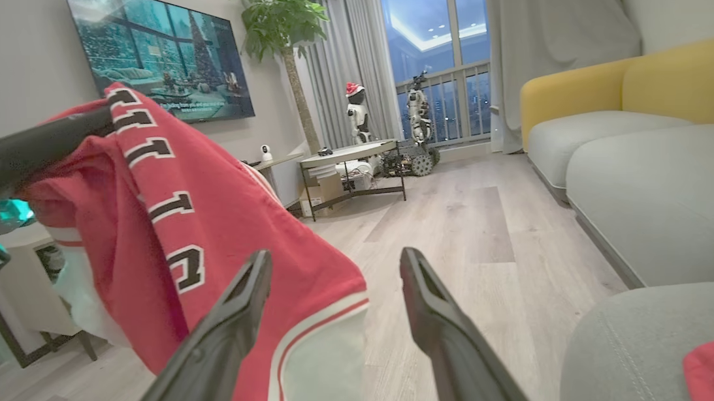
I want to know how far the surface at (x=106, y=42) is from the camera. I need it in m. Leave out the unit.
Answer: 1.6
If you measured from the camera, would the surface at (x=57, y=89) or the surface at (x=676, y=287) be closer?
Answer: surface at (x=676, y=287)
Say the depth of the surface at (x=450, y=158). I need it in m. Leave out the unit.
Answer: 3.6
